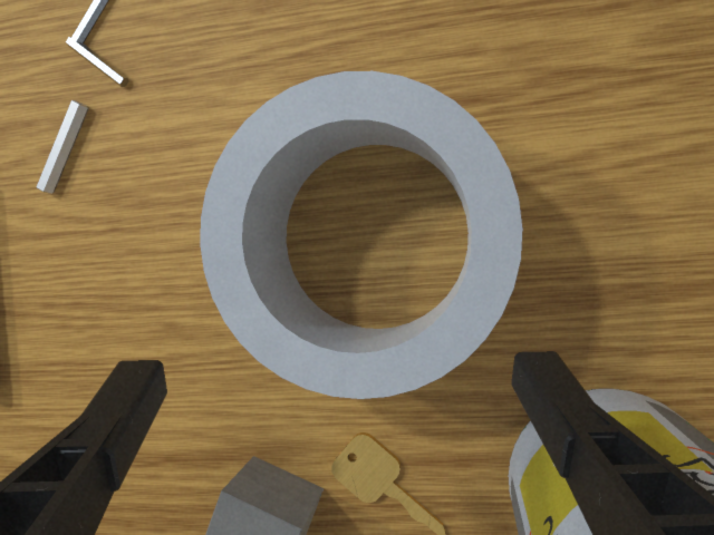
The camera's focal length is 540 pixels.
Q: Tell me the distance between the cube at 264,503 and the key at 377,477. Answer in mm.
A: 48
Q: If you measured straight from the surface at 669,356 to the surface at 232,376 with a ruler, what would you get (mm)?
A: 177
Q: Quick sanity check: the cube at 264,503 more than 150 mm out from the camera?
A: Yes.
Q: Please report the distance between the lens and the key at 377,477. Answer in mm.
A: 224
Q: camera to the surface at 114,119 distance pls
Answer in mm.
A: 240
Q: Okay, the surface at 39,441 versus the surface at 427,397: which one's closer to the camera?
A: surface at 427,397
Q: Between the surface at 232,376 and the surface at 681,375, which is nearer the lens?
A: surface at 681,375
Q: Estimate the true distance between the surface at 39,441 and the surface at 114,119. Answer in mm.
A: 156
